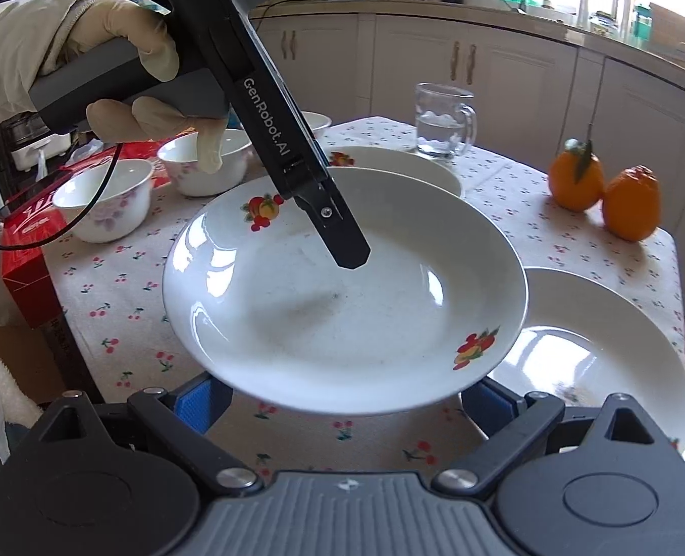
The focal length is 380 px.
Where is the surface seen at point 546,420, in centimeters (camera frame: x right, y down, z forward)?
(4.7, 3.3, 7.2)

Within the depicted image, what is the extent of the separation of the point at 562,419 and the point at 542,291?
0.198 m

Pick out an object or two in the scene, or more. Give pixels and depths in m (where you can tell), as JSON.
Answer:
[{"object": "held plate", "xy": [340, 299], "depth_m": 0.173}, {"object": "red box", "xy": [28, 249]}]

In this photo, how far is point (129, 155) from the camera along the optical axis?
0.586 meters

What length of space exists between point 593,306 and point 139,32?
1.112ft

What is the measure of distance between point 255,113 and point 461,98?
0.412 meters

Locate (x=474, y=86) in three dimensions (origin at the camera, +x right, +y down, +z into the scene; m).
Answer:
(0.442, -0.650, 1.097)

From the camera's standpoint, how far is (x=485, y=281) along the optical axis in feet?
0.537

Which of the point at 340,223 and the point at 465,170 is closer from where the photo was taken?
the point at 340,223

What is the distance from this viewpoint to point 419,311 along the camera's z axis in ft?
0.553

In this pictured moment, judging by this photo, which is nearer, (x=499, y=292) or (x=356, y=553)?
(x=356, y=553)

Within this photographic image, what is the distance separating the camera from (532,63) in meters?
0.922

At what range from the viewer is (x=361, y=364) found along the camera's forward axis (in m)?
0.147

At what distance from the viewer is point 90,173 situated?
337 millimetres

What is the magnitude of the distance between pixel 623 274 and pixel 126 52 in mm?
453

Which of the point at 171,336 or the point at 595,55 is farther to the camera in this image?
the point at 595,55

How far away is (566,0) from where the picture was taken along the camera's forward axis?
1.037m

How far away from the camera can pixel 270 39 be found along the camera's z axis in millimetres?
1542
